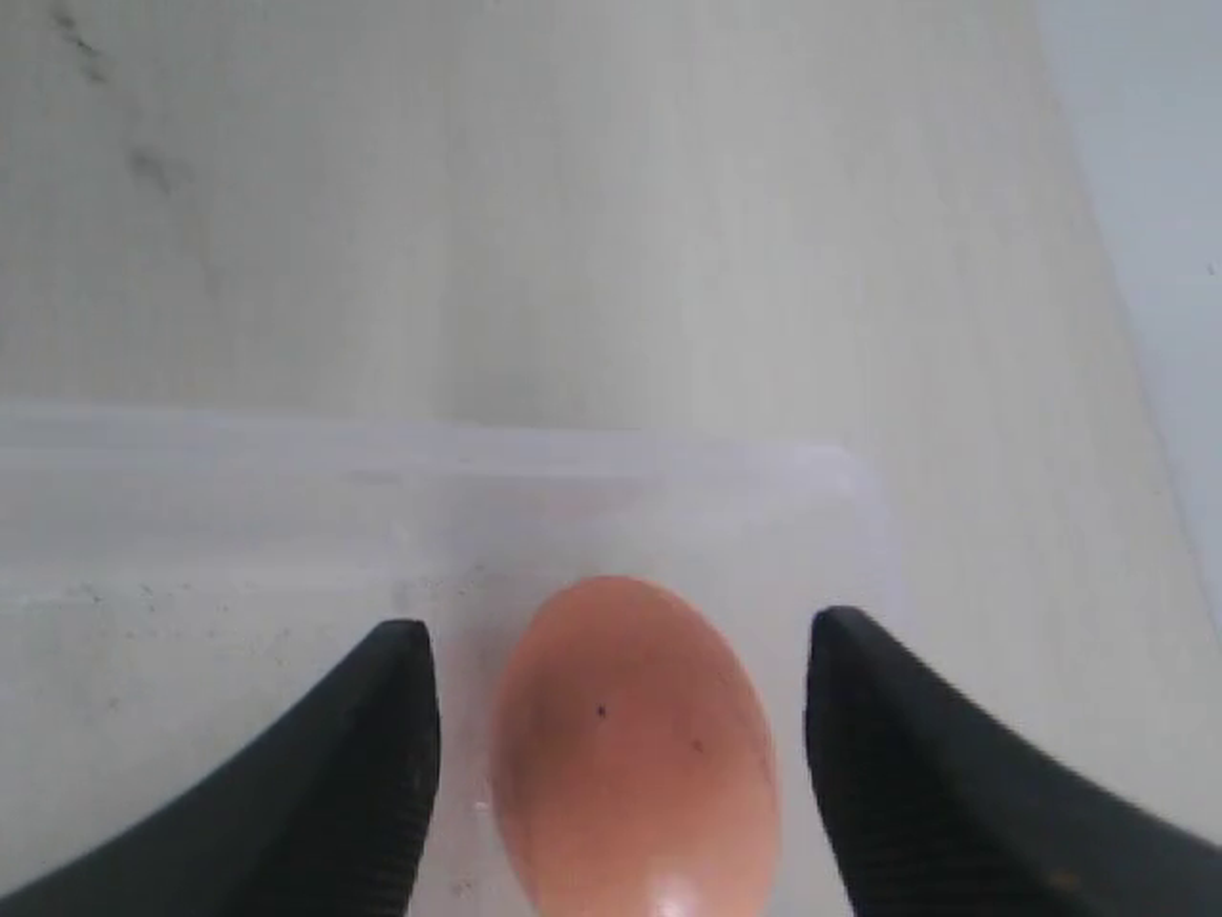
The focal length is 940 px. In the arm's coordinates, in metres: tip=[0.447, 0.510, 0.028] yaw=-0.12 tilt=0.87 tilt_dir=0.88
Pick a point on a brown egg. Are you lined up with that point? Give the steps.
Brown egg: at (634, 765)
Spot straight below the gripper: (579, 689)
Offset right in the picture ≈ 0.007 m
Offset up in the picture ≈ -0.009 m
Picture right, in the arm's axes = (cos(yaw), sin(yaw)) = (cos(-0.12), sin(-0.12)) = (0.993, -0.120)
Picture up, in the arm's axes = (-sin(yaw), cos(yaw)) = (0.120, 0.993)
Move = offset right × picture right + offset up × picture up = 0.007 × (0.993, -0.120) + (-0.009) × (0.120, 0.993) = (0.006, -0.010) m
Target = tip + move = (0.447, 0.510) + (0.006, -0.010) = (0.453, 0.500) m
Length of the move = √(0.006² + (-0.010)²) = 0.012 m
Lined up (within 0.02 m)? 0.012 < 0.02, so yes
